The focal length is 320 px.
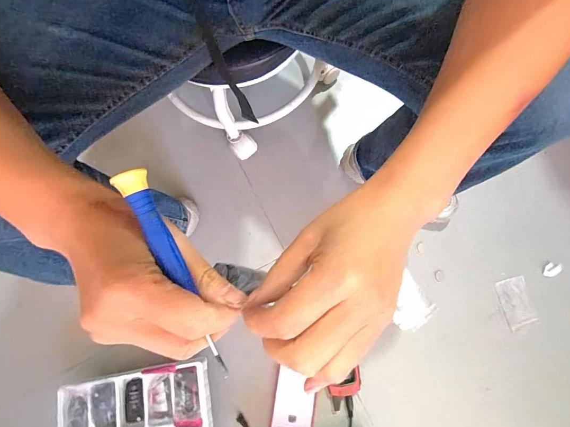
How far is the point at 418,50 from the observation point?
0.928ft

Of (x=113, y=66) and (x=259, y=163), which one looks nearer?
(x=113, y=66)

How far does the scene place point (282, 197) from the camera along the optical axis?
67.3cm

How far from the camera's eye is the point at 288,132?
2.237 ft

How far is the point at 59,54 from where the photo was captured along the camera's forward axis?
0.968ft

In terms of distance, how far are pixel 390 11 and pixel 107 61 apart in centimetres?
28.1

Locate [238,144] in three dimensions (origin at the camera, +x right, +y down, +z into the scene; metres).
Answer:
(-0.092, -0.140, 0.643)

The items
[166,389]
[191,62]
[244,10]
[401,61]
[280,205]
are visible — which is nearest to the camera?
[401,61]

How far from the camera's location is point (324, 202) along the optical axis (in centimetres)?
66.3

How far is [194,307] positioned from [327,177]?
0.535 metres

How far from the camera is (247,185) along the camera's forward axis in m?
0.671

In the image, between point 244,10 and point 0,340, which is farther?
point 0,340

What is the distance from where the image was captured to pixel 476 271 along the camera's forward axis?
65.7 cm

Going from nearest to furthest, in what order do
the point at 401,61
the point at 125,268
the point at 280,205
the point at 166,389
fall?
1. the point at 125,268
2. the point at 401,61
3. the point at 166,389
4. the point at 280,205

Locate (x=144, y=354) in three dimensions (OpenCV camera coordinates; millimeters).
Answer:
(-273, 275, 663)

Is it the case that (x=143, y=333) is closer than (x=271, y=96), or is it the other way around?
(x=143, y=333)

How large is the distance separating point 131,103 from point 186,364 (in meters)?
0.422

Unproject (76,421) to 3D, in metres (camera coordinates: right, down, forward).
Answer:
(-0.335, 0.336, 0.562)

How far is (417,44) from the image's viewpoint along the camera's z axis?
0.925 feet

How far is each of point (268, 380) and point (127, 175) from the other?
0.549 meters

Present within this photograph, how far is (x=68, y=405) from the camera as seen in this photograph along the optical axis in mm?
569

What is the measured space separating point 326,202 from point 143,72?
0.415 meters

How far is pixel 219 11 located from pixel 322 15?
115mm
